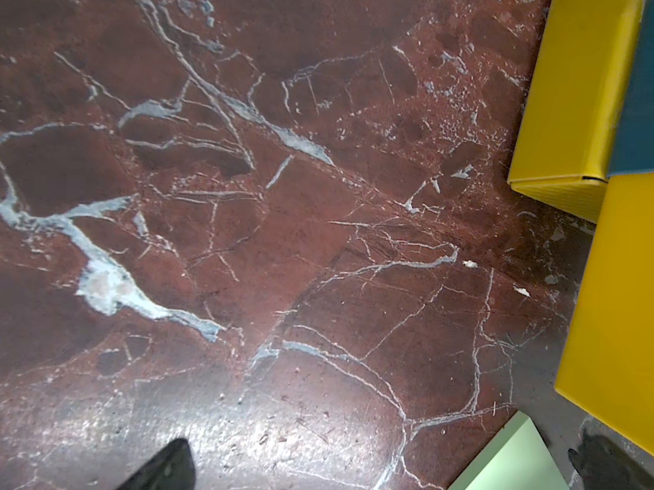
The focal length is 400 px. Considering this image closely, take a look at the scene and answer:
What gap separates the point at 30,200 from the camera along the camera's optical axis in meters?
0.196

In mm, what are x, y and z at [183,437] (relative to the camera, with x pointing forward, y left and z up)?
(220, 71, -92)

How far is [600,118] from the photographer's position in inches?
7.17

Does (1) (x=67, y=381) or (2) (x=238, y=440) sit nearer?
(1) (x=67, y=381)

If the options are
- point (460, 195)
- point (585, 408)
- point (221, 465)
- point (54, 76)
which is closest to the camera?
point (585, 408)

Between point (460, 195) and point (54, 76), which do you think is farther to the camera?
point (460, 195)

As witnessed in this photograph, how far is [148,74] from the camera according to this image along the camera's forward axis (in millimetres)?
202

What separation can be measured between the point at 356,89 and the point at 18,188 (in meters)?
0.164

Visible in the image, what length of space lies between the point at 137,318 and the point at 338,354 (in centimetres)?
10.5

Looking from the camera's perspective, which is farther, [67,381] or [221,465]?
[221,465]

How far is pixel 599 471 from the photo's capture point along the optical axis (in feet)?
0.263

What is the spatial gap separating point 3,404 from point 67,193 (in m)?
0.091

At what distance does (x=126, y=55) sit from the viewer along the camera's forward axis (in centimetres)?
20.0

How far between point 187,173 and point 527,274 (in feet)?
0.743

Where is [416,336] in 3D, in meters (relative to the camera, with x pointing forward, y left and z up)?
(0.250, -0.059, -0.055)

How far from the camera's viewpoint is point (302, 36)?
0.712ft

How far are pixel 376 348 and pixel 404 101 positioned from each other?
5.61 inches

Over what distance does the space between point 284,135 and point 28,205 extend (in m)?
0.116

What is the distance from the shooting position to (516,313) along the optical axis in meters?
0.269

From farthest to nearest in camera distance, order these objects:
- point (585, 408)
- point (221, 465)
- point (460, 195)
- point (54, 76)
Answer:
point (460, 195)
point (221, 465)
point (54, 76)
point (585, 408)

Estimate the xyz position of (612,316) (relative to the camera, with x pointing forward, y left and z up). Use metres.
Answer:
(0.160, -0.126, -0.030)

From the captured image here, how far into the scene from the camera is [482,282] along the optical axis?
259mm

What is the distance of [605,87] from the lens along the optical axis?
0.183 m
